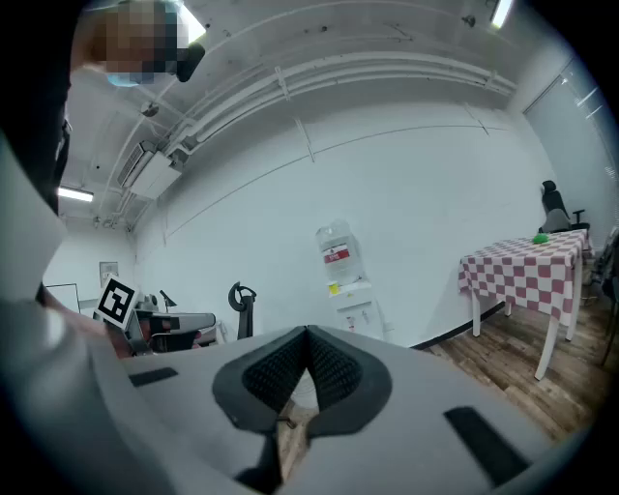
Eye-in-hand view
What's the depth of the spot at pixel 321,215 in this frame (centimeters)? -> ~127.3 centimeters.
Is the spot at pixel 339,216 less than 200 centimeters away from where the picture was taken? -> Yes.
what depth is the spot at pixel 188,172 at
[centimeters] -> ~173.5 centimeters.
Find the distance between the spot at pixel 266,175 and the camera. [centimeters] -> ~141.1 centimeters.
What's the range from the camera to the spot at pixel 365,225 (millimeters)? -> ~1188 millimeters.
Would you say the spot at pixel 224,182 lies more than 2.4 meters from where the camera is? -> No.
